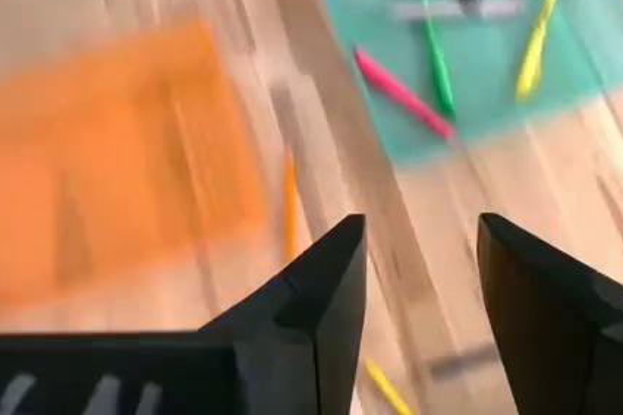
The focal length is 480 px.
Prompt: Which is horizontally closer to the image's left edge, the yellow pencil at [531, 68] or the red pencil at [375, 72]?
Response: the red pencil

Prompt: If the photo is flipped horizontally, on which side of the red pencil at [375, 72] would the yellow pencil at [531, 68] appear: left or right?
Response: left

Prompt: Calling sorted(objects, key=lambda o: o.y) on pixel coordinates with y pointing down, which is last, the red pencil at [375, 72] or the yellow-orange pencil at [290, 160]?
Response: the yellow-orange pencil

